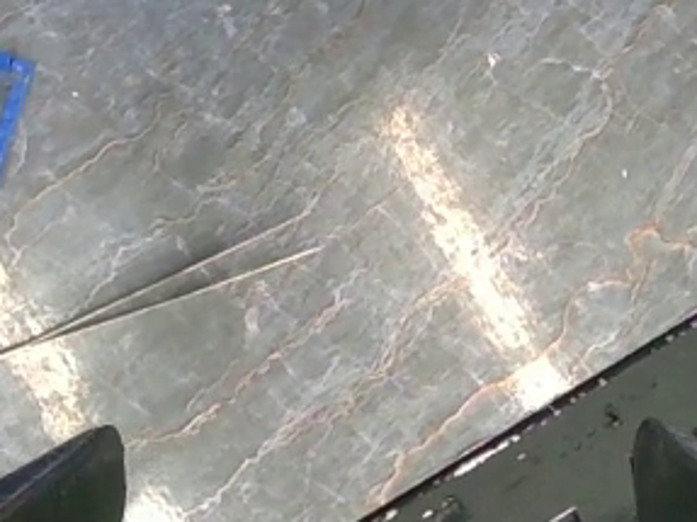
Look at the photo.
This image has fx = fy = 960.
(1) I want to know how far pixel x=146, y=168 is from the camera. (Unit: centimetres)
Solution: 33 centimetres.
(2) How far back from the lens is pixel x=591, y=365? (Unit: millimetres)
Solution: 361 millimetres.
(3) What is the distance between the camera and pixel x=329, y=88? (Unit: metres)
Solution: 0.34 metres.
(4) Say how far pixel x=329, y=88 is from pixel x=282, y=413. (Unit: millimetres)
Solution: 116 millimetres.
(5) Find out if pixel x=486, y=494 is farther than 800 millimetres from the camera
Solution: No.
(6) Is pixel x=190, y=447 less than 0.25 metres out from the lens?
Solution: No.
